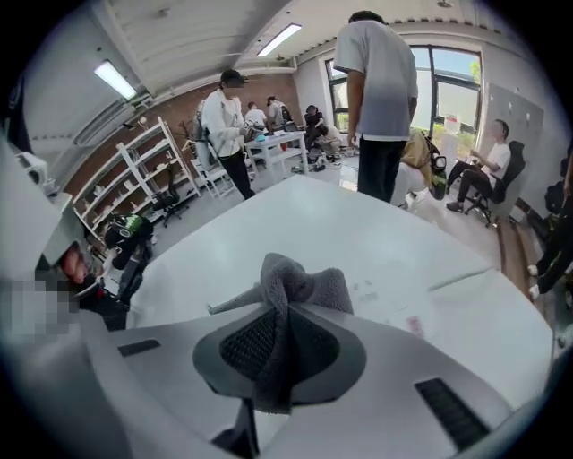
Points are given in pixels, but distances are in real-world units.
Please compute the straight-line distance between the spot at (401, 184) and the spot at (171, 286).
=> Just about 168.9 cm.
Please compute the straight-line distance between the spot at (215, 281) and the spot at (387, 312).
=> Just about 25.5 cm.
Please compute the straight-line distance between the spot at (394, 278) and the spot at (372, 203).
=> Just about 17.0 cm.
